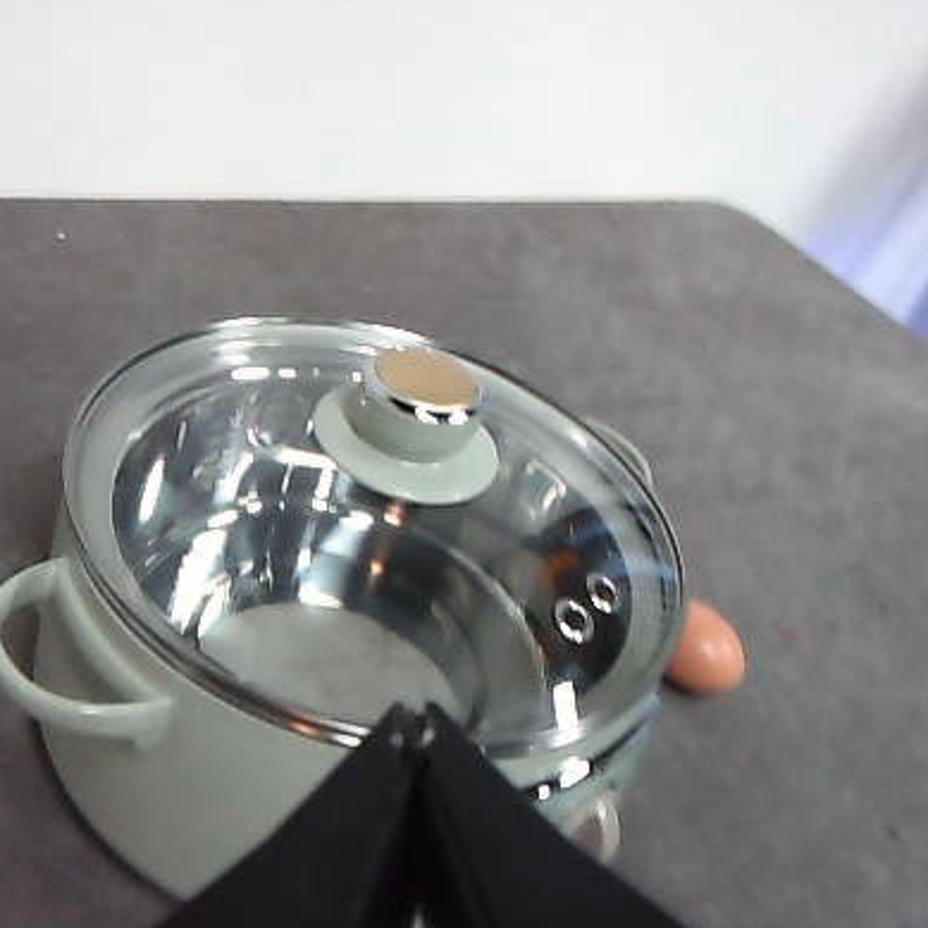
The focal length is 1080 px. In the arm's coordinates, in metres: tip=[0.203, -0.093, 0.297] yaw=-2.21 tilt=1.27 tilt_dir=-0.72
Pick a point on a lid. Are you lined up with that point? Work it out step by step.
Lid: at (339, 518)
Going straight down, the gripper lands: below the image
Error right in the image ~ 0.018 m
Error up in the image ~ 0.316 m
Image right, in the arm's axes = (cos(yaw), sin(yaw)) = (cos(-2.21), sin(-2.21)) = (-0.597, -0.803)
Image up, in the arm's axes = (-sin(yaw), cos(yaw)) = (0.803, -0.597)
Move = error right * image right + error up * image up = 0.018 * (-0.597, -0.803) + 0.316 * (0.803, -0.597) = (0.243, -0.203) m
Goal = tip + move = (0.203, -0.093) + (0.243, -0.203) = (0.446, -0.296) m
Distance to move = sqrt(0.243**2 + (-0.203)**2) = 0.317 m
Lined up (within 0.02 m)? 0.317 >= 0.02, so no
